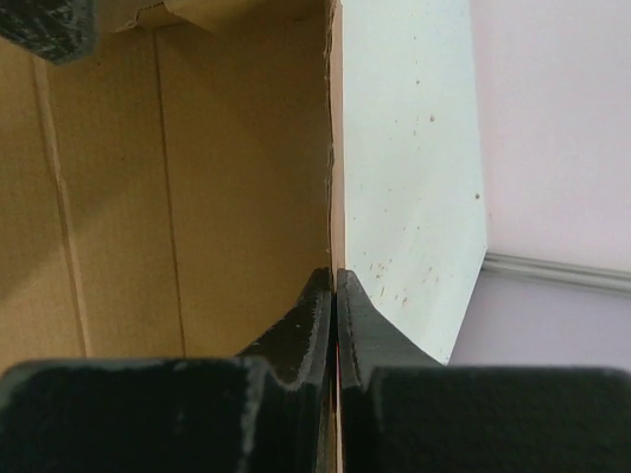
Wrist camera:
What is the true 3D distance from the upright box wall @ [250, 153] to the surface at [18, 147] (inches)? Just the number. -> 3.2
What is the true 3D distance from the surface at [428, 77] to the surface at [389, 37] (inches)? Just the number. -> 4.1
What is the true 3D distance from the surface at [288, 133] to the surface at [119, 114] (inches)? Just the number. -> 2.8
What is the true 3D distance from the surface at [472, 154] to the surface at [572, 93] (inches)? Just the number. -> 6.0
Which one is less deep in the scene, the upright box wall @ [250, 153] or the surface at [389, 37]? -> upright box wall @ [250, 153]
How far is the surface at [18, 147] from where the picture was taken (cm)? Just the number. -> 16.1
